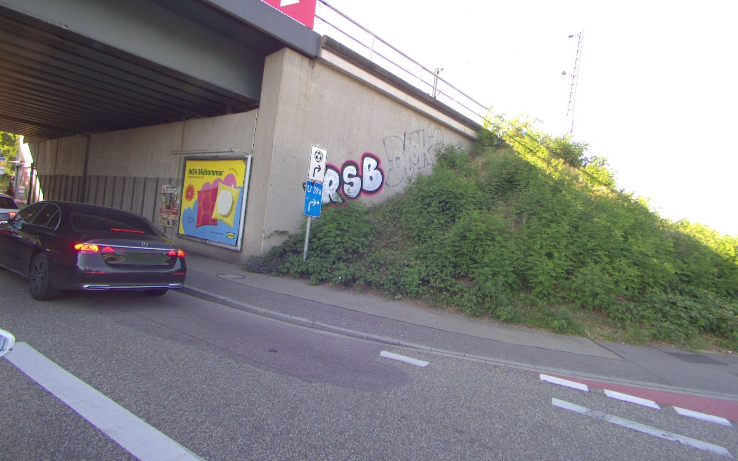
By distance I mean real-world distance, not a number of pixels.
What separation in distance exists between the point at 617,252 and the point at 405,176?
7.74 metres

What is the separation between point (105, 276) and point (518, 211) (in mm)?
9316

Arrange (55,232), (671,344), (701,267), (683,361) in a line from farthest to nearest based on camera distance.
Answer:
(701,267)
(671,344)
(683,361)
(55,232)

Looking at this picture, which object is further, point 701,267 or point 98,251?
point 701,267

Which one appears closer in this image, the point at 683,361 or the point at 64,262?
the point at 64,262

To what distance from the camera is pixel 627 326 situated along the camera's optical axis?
25.9 feet

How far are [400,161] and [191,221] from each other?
303 inches

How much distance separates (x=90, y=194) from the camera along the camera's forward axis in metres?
19.0

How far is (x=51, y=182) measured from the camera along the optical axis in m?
23.1

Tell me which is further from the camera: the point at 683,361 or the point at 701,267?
the point at 701,267

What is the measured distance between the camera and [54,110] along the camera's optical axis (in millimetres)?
16762

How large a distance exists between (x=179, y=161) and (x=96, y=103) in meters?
4.44

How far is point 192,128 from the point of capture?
527 inches

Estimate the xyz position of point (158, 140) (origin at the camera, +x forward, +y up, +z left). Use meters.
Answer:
(14.91, 3.82, 8.34)

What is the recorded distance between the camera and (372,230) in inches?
428

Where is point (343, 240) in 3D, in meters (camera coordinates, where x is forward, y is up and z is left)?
(10.61, 0.00, 0.78)

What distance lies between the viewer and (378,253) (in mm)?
9861

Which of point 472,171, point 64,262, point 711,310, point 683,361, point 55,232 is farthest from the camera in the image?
point 472,171

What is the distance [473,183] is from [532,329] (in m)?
5.33

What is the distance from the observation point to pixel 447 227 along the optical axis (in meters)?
11.3

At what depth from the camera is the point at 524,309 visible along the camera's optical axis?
26.9 ft

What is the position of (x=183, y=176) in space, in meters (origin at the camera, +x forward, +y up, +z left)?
(13.30, 2.16, 6.58)

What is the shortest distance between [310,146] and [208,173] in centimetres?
457
